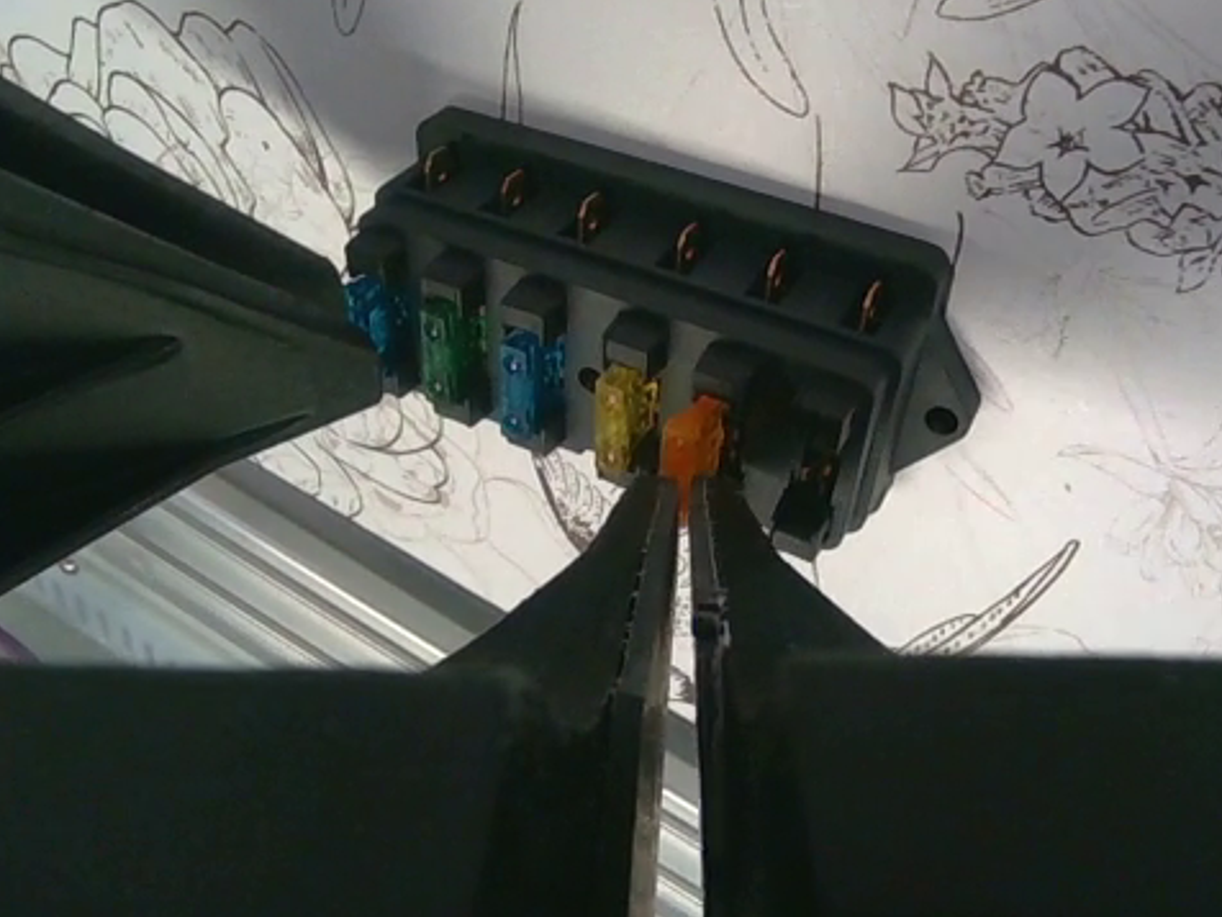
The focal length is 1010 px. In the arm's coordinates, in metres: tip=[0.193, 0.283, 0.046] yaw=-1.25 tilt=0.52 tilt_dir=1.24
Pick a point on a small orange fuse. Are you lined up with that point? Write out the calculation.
Small orange fuse: pixel (691, 455)
Going straight down, the gripper lands at: (762, 357)
Gap right in the picture ~ 0.005 m, ignoring height (the point only appears left of the landing spot because of the viewpoint)
Gap up in the picture ~ 0.008 m, ignoring height (the point only appears below the landing spot because of the viewpoint)
Picture right, in the arm's axes = (cos(yaw), sin(yaw)) = (cos(-1.25), sin(-1.25)) = (0.315, -0.949)
Picture up, in the arm's axes = (-sin(yaw), cos(yaw)) = (0.949, 0.315)
Move = gap right * picture right + gap up * picture up = 0.005 * (0.315, -0.949) + 0.008 * (0.949, 0.315) = (0.009, -0.002) m
Target = tip + move = (0.193, 0.283) + (0.009, -0.002) = (0.202, 0.281) m
Distance to move = sqrt(0.009**2 + (-0.002)**2) = 0.009 m
Lined up (within 0.02 m)? 0.009 < 0.02, so yes
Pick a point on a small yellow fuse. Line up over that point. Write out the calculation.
Small yellow fuse: pixel (627, 399)
Going straight down, the gripper lands at: (762, 357)
Gap right in the picture ~ -0.008 m
Gap up in the picture ~ 0.012 m, ignoring height (the point only appears below the landing spot because of the viewpoint)
Picture right, in the arm's axes = (cos(yaw), sin(yaw)) = (cos(-1.25), sin(-1.25)) = (0.315, -0.949)
Picture up, in the arm's axes = (-sin(yaw), cos(yaw)) = (0.949, 0.315)
Move = gap right * picture right + gap up * picture up = -0.008 * (0.315, -0.949) + 0.012 * (0.949, 0.315) = (0.009, 0.011) m
Target = tip + move = (0.193, 0.283) + (0.009, 0.011) = (0.202, 0.294) m
Distance to move = sqrt(0.009**2 + 0.011**2) = 0.014 m
Lined up already (within 0.02 m)? 0.014 < 0.02, so yes
